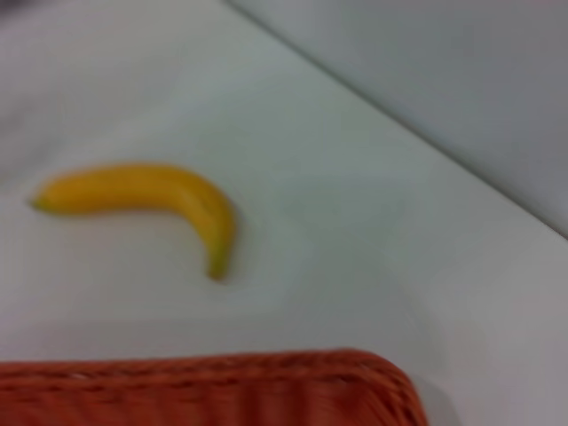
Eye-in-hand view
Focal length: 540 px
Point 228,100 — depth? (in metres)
0.538 m
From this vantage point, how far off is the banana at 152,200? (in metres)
0.458 m
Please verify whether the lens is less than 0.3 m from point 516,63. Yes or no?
no
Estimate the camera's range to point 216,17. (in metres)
0.624 m
